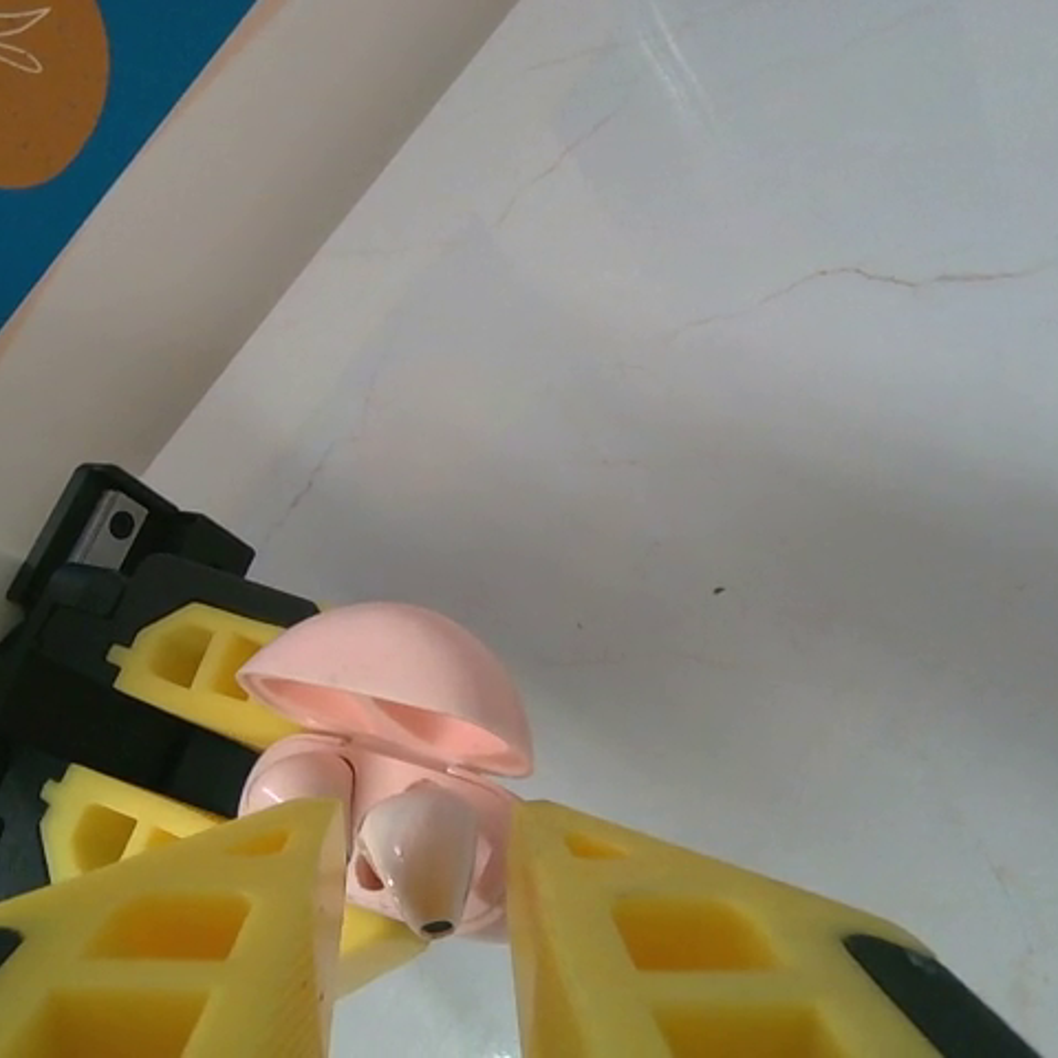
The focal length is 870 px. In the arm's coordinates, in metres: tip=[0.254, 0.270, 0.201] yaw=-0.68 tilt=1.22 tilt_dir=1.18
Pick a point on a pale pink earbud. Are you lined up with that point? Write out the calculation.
Pale pink earbud: at (415, 843)
Where the gripper would land if lowered straight down: (484, 865)
Offset right in the image ≈ -0.007 m
Offset up in the image ≈ 0.004 m
Image right, in the arm's axes = (cos(yaw), sin(yaw)) = (cos(-0.68), sin(-0.68)) = (0.778, -0.629)
Image up, in the arm's axes = (-sin(yaw), cos(yaw)) = (0.629, 0.778)
Move = offset right * image right + offset up * image up = -0.007 * (0.778, -0.629) + 0.004 * (0.629, 0.778) = (-0.003, 0.008) m
Goal = tip + move = (0.254, 0.270) + (-0.003, 0.008) = (0.251, 0.278) m
Distance to move = sqrt((-0.003)^2 + 0.008^2) = 0.009 m
Lined up (within 0.02 m)? 0.009 < 0.02, so yes
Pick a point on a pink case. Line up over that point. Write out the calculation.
Pink case: at (402, 693)
Where the gripper would land if lowered straight down: (484, 865)
Offset right in the image ≈ -0.006 m
Offset up in the image ≈ 0.021 m
Image right, in the arm's axes = (cos(yaw), sin(yaw)) = (cos(-0.68), sin(-0.68)) = (0.778, -0.629)
Image up, in the arm's axes = (-sin(yaw), cos(yaw)) = (0.629, 0.778)
Move = offset right * image right + offset up * image up = -0.006 * (0.778, -0.629) + 0.021 * (0.629, 0.778) = (0.009, 0.020) m
Goal = tip + move = (0.254, 0.270) + (0.009, 0.020) = (0.263, 0.290) m
Distance to move = sqrt(0.009^2 + 0.020^2) = 0.022 m
Lined up before moving (within 0.02 m)? 0.022 >= 0.02, so no
